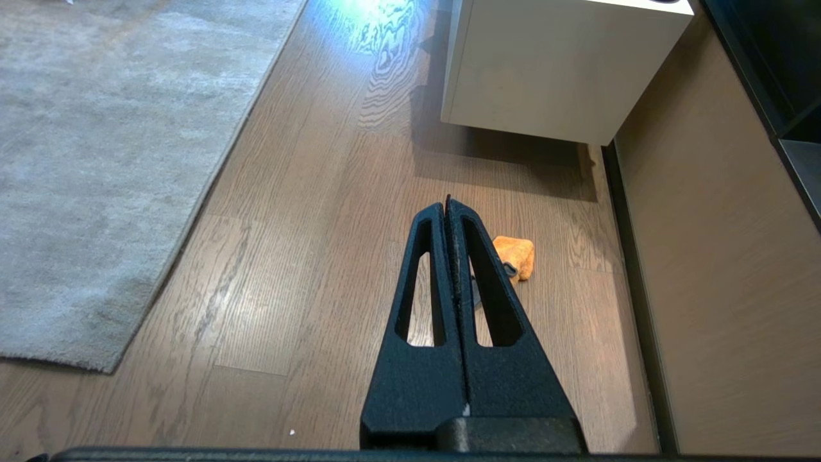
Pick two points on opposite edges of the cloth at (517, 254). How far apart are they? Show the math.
True span ≈ 9.5 cm
Opposite edges: (509, 237), (529, 278)
Span in pixels = √((529 − 509)² + (278 − 237)²) = 46 px
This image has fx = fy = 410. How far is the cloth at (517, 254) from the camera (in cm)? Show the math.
Depth = focal length × true span ÷ span in pixels = 410 × 9.5 ÷ 46 = 84.7 cm
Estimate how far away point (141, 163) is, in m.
0.902
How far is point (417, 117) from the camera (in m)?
1.075
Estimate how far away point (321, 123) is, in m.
1.029
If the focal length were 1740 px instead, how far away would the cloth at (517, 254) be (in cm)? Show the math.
Depth = focal length × true span ÷ span in pixels = 1740 × 9.5 ÷ 46 = 359.3 cm
